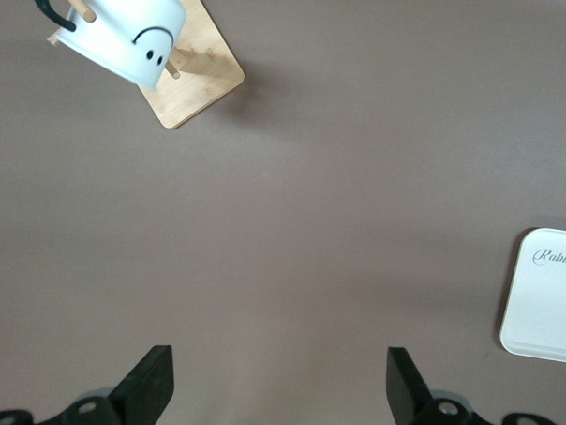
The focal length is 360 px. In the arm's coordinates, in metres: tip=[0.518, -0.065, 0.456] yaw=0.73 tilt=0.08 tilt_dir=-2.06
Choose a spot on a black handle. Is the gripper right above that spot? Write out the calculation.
Black handle: at (69, 27)
Going straight down, the gripper lands at: (317, 234)
Gap right in the picture ≈ -0.187 m
Gap up in the picture ≈ 0.213 m
Picture right, in the arm's axes = (cos(yaw), sin(yaw)) = (cos(0.73), sin(0.73)) = (0.745, 0.667)
Picture up, in the arm's axes = (-sin(yaw), cos(yaw)) = (-0.667, 0.745)
Move = gap right * picture right + gap up * picture up = -0.187 * (0.745, 0.667) + 0.213 * (-0.667, 0.745) = (-0.281, 0.034) m
New position = tip + move = (0.518, -0.065) + (-0.281, 0.034) = (0.237, -0.031) m
Distance to move = sqrt((-0.281)^2 + 0.034^2) = 0.283 m
Lined up (within 0.02 m)? 0.283 >= 0.02, so no
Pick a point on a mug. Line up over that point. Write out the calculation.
Mug: at (129, 39)
Going straight down, the gripper lands at: (317, 234)
Gap right in the picture ≈ -0.149 m
Gap up in the picture ≈ 0.210 m
Picture right, in the arm's axes = (cos(yaw), sin(yaw)) = (cos(0.73), sin(0.73)) = (0.745, 0.667)
Picture up, in the arm's axes = (-sin(yaw), cos(yaw)) = (-0.667, 0.745)
Move = gap right * picture right + gap up * picture up = -0.149 * (0.745, 0.667) + 0.210 * (-0.667, 0.745) = (-0.251, 0.057) m
New position = tip + move = (0.518, -0.065) + (-0.251, 0.057) = (0.267, -0.008) m
Distance to move = sqrt((-0.251)^2 + 0.057^2) = 0.257 m
Lined up already (within 0.02 m)? 0.257 >= 0.02, so no
